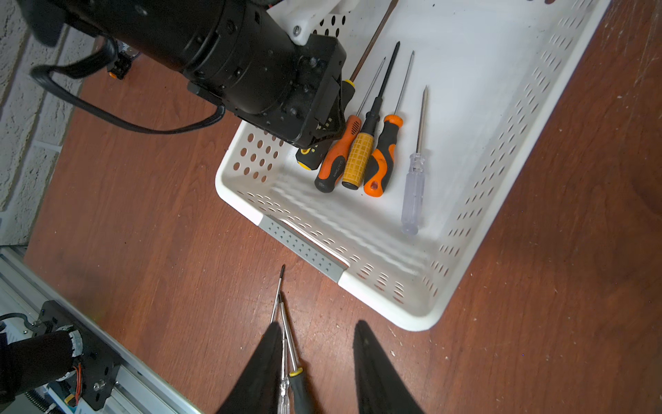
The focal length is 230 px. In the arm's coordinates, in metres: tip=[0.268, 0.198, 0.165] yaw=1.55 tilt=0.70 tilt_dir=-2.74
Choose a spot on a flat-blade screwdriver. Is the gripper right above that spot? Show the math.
Flat-blade screwdriver: at (412, 203)
Going straight down, the gripper lands at: (350, 295)
Error right in the picture ≈ 0.051 m
Error up in the picture ≈ 0.070 m
Picture right, in the arm's axes = (cos(yaw), sin(yaw)) = (cos(1.55), sin(1.55)) = (0.021, 1.000)
Picture up, in the arm's axes = (-sin(yaw), cos(yaw)) = (-1.000, 0.021)
Move = error right × picture right + error up × picture up = 0.051 × (0.021, 1.000) + 0.070 × (-1.000, 0.021) = (-0.069, 0.052) m
New position = tip + move = (0.268, 0.198) + (-0.069, 0.052) = (0.199, 0.250) m
Length of the move = √((-0.069)² + 0.052²) = 0.086 m
Lined up (within 0.02 m)? 0.086 ≥ 0.02, so no
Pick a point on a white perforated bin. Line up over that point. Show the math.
White perforated bin: at (500, 52)
Going straight down, the gripper lands at: (350, 295)
Error right in the picture ≈ 0.139 m
Error up in the picture ≈ 0.206 m
Picture right, in the arm's axes = (cos(yaw), sin(yaw)) = (cos(1.55), sin(1.55)) = (0.021, 1.000)
Picture up, in the arm's axes = (-sin(yaw), cos(yaw)) = (-1.000, 0.021)
Move = error right × picture right + error up × picture up = 0.139 × (0.021, 1.000) + 0.206 × (-1.000, 0.021) = (-0.203, 0.143) m
New position = tip + move = (0.268, 0.198) + (-0.203, 0.143) = (0.065, 0.341) m
Length of the move = √((-0.203)² + 0.143²) = 0.248 m
Lined up already (within 0.02 m)? 0.248 ≥ 0.02, so no
